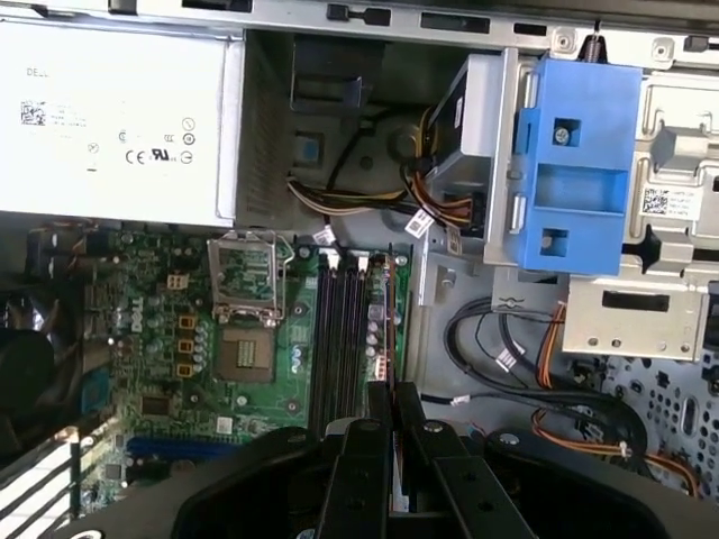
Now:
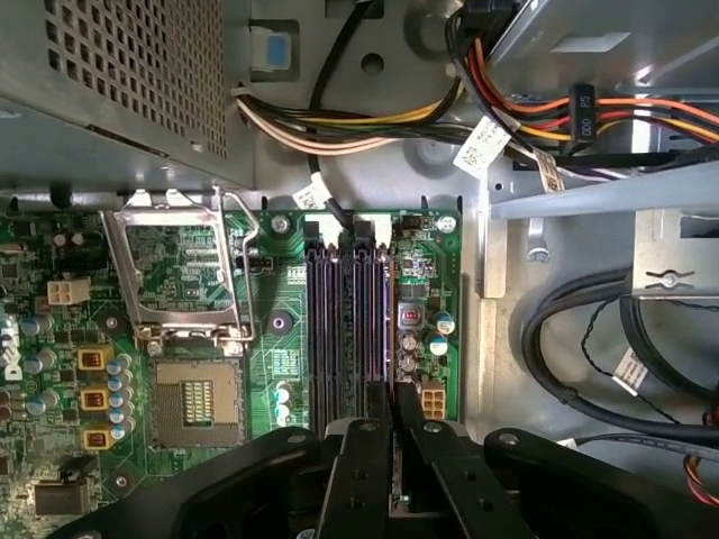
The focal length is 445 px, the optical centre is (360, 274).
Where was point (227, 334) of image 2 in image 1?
[268, 314]
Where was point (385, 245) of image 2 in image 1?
[364, 270]
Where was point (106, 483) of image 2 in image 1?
[185, 398]
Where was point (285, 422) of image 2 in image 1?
[296, 370]
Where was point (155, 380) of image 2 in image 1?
[221, 338]
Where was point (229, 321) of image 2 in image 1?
[270, 307]
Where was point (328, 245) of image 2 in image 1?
[331, 267]
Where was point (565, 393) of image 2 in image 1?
[467, 367]
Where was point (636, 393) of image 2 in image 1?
[508, 370]
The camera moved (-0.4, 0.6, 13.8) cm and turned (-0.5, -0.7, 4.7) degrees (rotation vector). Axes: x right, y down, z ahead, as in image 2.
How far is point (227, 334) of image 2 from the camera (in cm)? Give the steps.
Match in image 1: (268, 314)
Lens distortion: small
Without the rotation = (268, 314) rotated by (0.5, 0.7, -4.7) degrees = (277, 317)
Parallax in x = 277 - 227 = 50 px
Pixels from centre = 277 - 360 = -83 px
Depth = (focal length * move right - pixels from centre * move ahead) / parallax = (445 * (-0.4) - (-83) * 13.8) / 50 = (-178 - (-1145.4)) / 50 = 967.4 / 50 = 19.3 cm
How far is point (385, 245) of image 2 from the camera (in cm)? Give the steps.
Match in image 1: (364, 270)
Lens distortion: small
Without the rotation = (364, 270) rotated by (0.5, 0.7, -4.7) degrees = (369, 266)
Parallax in y = 266 - 245 = 21 px
Pixels from centre = 266 - 274 = -8 px
Depth = (focal length * move down - pixels from centre * move ahead) / parallax = (445 * 0.6 - (-8) * 13.8) / 21 = (267 - (-110.4)) / 21 = 377.4 / 21 = 18.0 cm
